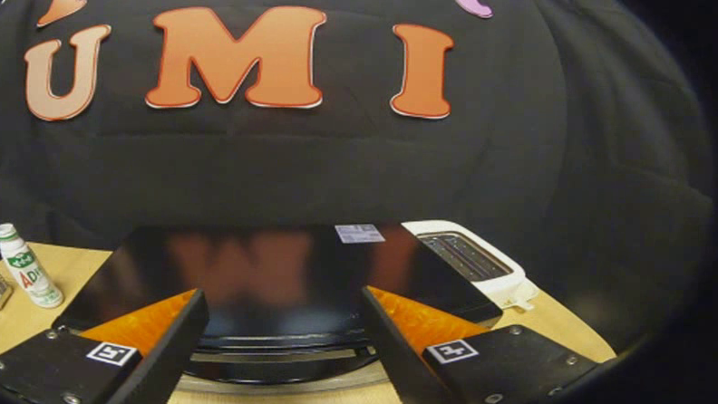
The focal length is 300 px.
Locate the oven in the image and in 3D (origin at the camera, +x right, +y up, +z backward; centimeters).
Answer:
(277, 281), at (-6.7, -8.0, -24.2)

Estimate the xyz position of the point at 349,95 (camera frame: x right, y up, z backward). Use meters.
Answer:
(-0.011, 0.268, -0.618)

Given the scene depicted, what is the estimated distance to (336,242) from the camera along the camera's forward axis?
1.100 ft

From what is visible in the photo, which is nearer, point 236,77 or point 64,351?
point 64,351

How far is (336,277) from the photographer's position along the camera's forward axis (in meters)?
0.261

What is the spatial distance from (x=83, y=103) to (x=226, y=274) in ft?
2.159

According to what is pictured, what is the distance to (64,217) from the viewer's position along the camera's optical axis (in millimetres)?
530

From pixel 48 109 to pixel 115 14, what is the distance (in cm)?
34.3

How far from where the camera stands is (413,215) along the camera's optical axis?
0.766 metres

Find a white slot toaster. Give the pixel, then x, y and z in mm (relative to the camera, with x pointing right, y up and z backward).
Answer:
(468, 258), at (161, -91, -400)

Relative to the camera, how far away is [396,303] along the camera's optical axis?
137 millimetres

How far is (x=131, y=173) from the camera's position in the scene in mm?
548

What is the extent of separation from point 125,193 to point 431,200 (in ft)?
2.563

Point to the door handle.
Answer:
(286, 370)

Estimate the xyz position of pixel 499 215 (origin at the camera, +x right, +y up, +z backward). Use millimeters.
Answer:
(434, -47, -833)

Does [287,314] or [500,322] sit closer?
[287,314]

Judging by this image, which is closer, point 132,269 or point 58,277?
point 132,269

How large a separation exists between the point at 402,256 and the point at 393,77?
50.0cm

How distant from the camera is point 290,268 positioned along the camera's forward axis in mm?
266

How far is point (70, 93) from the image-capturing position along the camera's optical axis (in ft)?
1.347
